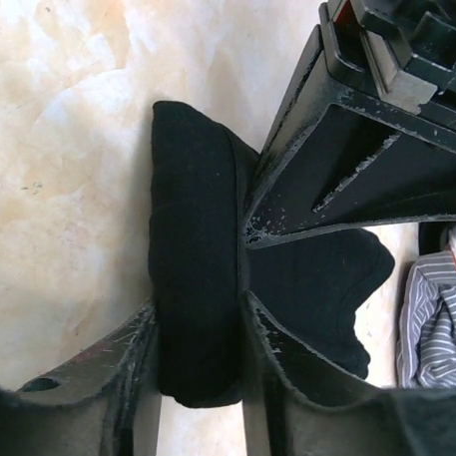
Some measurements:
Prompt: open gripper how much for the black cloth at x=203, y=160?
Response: About 3.3 cm

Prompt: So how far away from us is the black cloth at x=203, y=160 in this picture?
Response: About 14.9 cm

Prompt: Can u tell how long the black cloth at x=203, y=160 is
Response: About 9.9 cm

